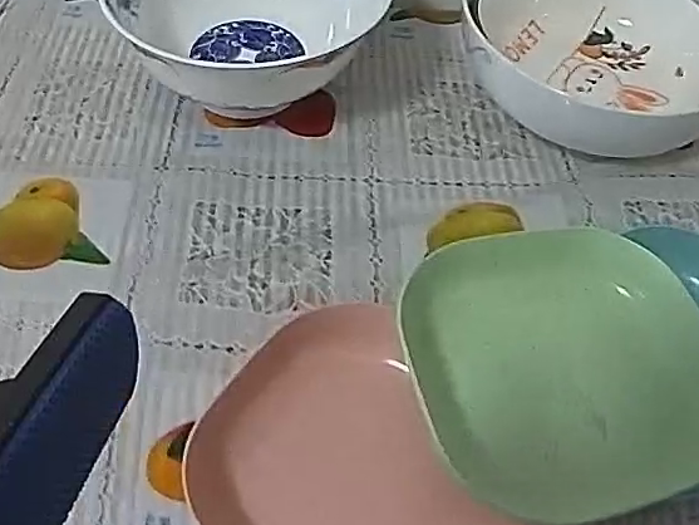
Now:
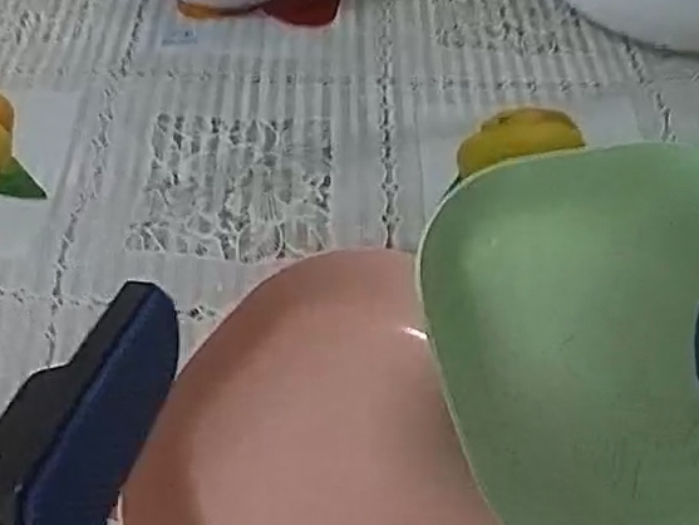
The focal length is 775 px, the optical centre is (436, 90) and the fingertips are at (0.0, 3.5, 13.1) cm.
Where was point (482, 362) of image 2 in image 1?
[449, 384]
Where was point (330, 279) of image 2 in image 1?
[332, 325]
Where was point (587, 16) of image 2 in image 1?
[531, 130]
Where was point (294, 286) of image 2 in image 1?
[304, 331]
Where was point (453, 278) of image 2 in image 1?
[425, 324]
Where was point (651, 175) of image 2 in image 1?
[574, 250]
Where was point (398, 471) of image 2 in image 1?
[384, 463]
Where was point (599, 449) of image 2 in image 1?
[528, 439]
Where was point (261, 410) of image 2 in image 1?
[282, 419]
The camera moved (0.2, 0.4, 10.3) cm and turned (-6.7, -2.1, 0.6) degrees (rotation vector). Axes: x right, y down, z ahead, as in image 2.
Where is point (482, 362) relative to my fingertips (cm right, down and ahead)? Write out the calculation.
In image 1: (449, 384)
Lens distortion: too large to triangulate
Depth by eye: about 21.3 cm
Right of the camera: about 1.3 cm
Down from the camera: about 7.8 cm
From the fingertips = (right, down, depth) - fingertips = (1.3, 7.8, 21.3) - (0.0, 3.5, 13.1) = (1.3, 4.3, 8.2) cm
Would the fingertips close on that exact spot? no
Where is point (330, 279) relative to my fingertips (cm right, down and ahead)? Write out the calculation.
In image 1: (332, 325)
Lens distortion: too large to triangulate
Depth by eye: about 25.4 cm
Right of the camera: about -3.6 cm
Down from the camera: about 6.4 cm
From the fingertips = (right, down, depth) - fingertips = (-3.6, 6.4, 25.4) - (0.0, 3.5, 13.1) = (-3.6, 2.9, 12.3) cm
Would the fingertips close on that exact spot? no
